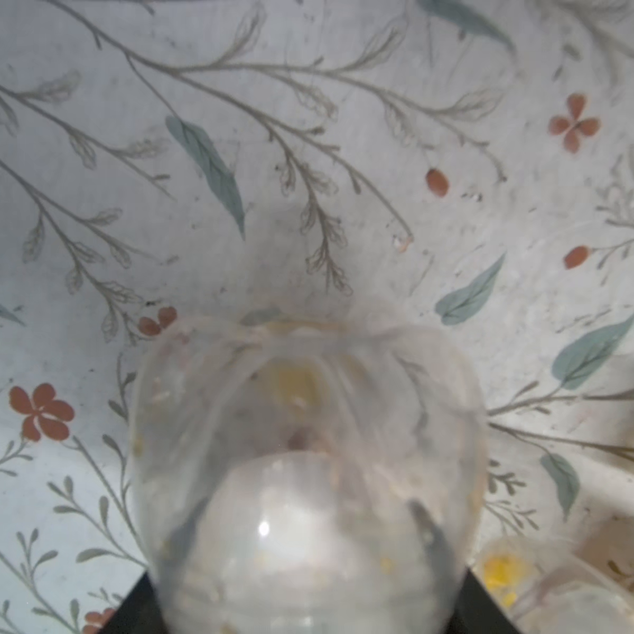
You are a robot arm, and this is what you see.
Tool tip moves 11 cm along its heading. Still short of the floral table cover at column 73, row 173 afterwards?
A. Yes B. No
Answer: B. No
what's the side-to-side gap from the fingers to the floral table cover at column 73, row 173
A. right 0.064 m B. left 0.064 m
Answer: B. left 0.064 m
